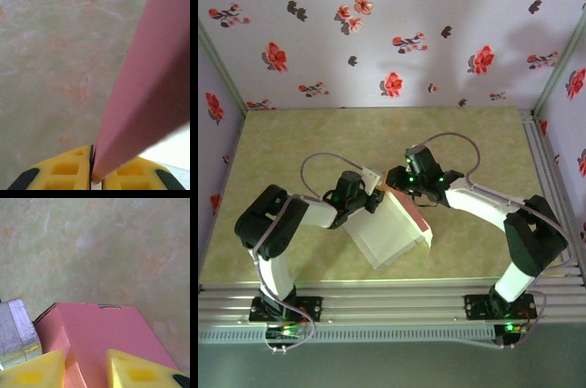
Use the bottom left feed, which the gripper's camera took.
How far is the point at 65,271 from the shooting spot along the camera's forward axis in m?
0.278

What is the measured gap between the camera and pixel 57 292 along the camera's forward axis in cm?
28.6

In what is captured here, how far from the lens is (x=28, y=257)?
341mm

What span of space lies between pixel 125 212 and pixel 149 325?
0.468ft

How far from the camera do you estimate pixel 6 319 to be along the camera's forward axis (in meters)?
0.097

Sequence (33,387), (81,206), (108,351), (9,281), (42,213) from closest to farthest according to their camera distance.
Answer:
(33,387)
(108,351)
(81,206)
(42,213)
(9,281)

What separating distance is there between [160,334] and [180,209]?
0.135 metres

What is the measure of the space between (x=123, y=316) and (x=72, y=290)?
0.123 m

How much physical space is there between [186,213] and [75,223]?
6.15 inches

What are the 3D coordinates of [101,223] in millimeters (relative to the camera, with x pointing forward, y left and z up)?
(243, -9, 99)

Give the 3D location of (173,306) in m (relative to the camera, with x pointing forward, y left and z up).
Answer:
(0.185, -0.081, -0.014)

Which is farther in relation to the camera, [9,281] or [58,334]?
[9,281]

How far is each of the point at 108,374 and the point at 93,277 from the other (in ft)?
0.557

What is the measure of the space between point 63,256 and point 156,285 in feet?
0.519

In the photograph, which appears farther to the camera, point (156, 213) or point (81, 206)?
point (81, 206)

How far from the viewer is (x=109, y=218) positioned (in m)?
0.235

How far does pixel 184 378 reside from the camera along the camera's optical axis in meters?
0.064

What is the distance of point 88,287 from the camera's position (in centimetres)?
25.0

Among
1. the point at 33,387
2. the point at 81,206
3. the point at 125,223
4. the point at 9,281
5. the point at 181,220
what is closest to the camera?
the point at 33,387

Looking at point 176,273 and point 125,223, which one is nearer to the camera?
point 176,273

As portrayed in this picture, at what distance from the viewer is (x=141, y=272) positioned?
20.7 cm

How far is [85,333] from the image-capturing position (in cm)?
10.9

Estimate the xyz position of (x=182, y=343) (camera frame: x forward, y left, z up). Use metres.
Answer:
(0.179, -0.087, -0.051)
